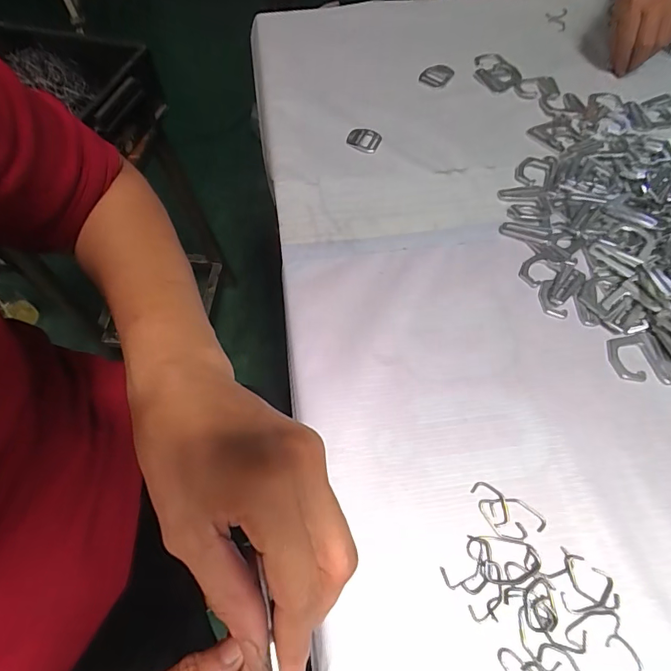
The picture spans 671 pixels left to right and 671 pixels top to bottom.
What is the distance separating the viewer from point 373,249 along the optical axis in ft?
1.372

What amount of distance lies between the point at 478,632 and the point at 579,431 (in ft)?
0.547

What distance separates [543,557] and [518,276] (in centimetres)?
23.7

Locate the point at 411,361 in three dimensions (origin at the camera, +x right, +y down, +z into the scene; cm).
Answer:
(6.5, 2.2, 36.9)

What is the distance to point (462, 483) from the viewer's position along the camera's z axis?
327mm

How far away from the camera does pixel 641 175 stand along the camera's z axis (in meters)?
0.474

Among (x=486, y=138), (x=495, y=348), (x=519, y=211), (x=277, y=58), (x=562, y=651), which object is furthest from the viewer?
(x=277, y=58)

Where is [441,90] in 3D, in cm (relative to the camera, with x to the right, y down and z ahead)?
(14.4, -33.6, 55.9)

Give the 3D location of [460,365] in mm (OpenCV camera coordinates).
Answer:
(108, 24, 369)

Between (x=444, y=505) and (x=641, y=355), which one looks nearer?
(x=444, y=505)

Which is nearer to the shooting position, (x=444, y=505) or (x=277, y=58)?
(x=444, y=505)

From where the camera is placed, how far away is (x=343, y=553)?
163 millimetres

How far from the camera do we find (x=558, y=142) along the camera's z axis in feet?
1.641

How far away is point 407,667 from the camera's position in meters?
0.279

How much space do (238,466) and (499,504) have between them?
0.245 m

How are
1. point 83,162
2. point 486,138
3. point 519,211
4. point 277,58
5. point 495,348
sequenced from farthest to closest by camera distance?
1. point 277,58
2. point 486,138
3. point 519,211
4. point 495,348
5. point 83,162

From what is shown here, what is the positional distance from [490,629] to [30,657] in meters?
0.286

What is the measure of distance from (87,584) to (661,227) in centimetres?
57.2

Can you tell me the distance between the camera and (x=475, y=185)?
0.468 meters

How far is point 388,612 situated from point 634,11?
2.391ft

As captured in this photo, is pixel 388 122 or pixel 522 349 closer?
pixel 522 349

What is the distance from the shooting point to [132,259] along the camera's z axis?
0.237m

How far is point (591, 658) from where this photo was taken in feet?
0.936
